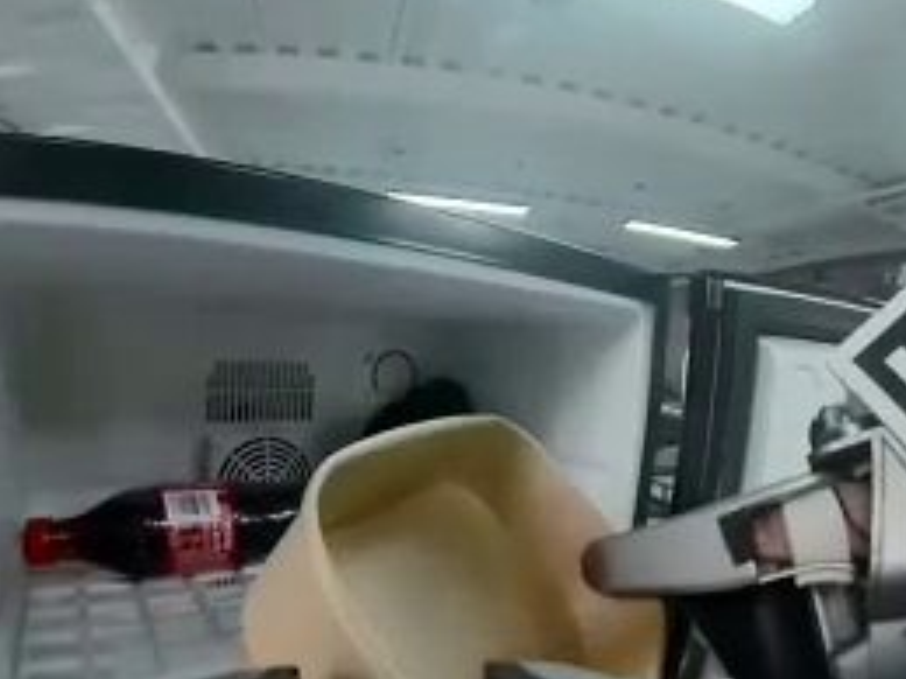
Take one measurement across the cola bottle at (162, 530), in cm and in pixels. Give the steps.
Physical size ≈ 5.9 cm
Edge pixels: (162, 484), (162, 579)
Size in the image = 579 - 484 = 95 px
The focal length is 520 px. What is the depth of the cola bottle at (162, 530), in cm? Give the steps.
Depth = focal length × physical size / size in the image = 520 × 5.9 / 95 = 32.3 cm
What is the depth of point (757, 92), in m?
2.425
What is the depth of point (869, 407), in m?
0.134
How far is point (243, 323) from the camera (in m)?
0.390
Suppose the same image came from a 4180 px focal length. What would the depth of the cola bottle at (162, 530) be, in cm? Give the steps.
Depth = focal length × physical size / size in the image = 4180 × 5.9 / 95 = 259.6 cm
